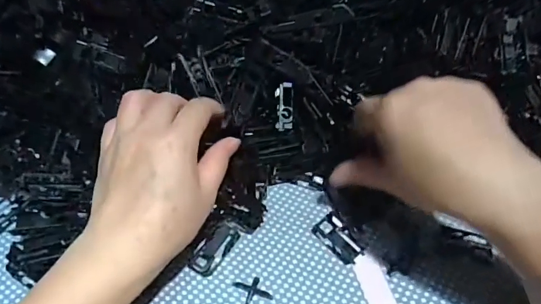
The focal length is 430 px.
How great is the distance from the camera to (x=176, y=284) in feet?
0.973

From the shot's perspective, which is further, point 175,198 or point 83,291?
point 175,198

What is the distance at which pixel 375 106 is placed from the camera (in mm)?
260

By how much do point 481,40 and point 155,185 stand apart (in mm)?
266

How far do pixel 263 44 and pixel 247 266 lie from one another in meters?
0.172

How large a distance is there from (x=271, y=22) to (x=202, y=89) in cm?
7.8

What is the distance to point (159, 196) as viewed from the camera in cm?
24.5

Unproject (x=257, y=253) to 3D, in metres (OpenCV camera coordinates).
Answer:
(-0.009, 0.074, 0.311)

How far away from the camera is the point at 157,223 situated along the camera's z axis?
242 mm

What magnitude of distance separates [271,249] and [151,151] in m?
0.119

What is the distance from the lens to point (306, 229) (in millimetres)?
323

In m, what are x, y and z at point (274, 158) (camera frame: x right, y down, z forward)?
(0.003, 0.005, 0.334)

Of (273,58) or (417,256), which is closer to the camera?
(417,256)

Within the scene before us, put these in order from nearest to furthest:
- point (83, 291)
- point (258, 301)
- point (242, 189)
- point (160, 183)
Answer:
1. point (83, 291)
2. point (160, 183)
3. point (258, 301)
4. point (242, 189)

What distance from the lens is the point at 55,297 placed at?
224 mm

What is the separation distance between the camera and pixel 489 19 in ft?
1.098

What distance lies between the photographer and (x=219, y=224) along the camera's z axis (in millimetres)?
317

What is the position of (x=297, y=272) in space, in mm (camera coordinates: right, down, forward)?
(19, 85, 303)

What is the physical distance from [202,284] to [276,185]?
0.098m

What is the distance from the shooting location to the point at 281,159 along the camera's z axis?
335 millimetres

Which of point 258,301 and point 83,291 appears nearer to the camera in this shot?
point 83,291

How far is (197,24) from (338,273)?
0.718 ft

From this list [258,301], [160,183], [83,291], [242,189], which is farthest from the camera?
[242,189]
